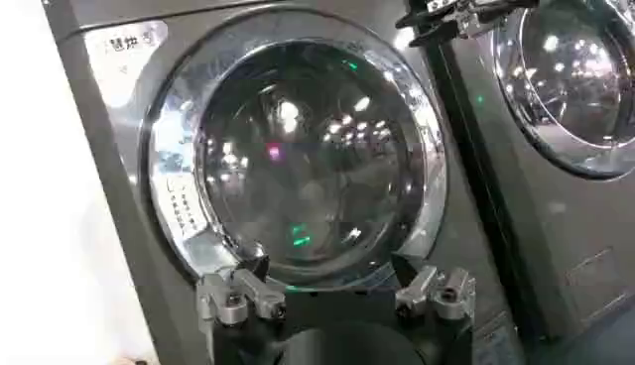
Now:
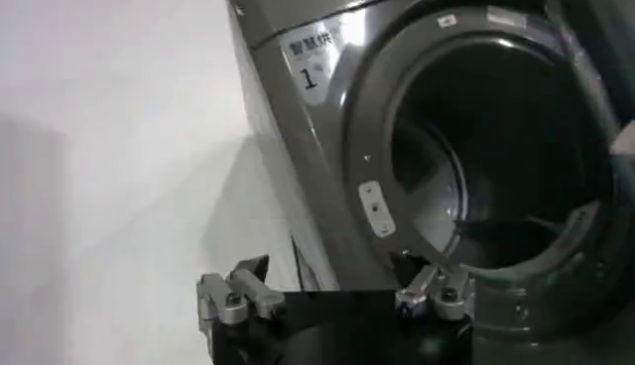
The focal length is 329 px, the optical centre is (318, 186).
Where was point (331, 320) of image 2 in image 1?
on the gripper
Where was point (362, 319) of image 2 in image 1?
on the gripper
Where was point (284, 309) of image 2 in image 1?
on the gripper
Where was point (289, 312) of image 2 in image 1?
on the gripper
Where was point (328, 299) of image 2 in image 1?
on the gripper
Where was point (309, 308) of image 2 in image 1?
on the gripper
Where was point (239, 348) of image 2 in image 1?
on the gripper
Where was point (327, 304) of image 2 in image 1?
on the gripper
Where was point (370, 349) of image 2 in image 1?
on the gripper
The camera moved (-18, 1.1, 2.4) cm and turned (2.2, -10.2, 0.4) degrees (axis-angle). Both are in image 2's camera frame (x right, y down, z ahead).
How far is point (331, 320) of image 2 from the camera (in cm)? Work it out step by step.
In image 1: it moves with the camera, so can't triangulate
Depth by eye ≈ 12.5 cm
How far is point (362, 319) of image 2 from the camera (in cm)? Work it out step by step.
In image 1: it moves with the camera, so can't triangulate
Depth by eye ≈ 12.6 cm
